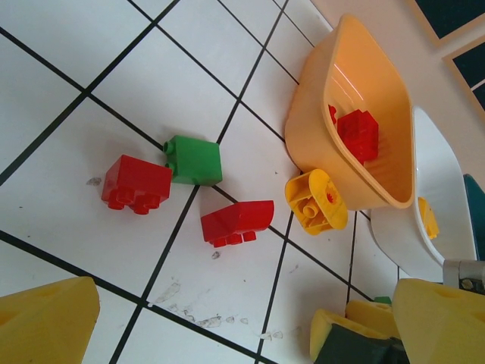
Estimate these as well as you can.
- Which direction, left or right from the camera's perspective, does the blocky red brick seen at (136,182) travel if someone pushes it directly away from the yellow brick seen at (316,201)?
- Left
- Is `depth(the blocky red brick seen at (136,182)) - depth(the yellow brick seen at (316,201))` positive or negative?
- Negative
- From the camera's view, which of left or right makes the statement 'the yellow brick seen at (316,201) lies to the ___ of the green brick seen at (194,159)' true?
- Right
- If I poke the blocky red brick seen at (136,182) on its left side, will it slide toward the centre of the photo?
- Yes
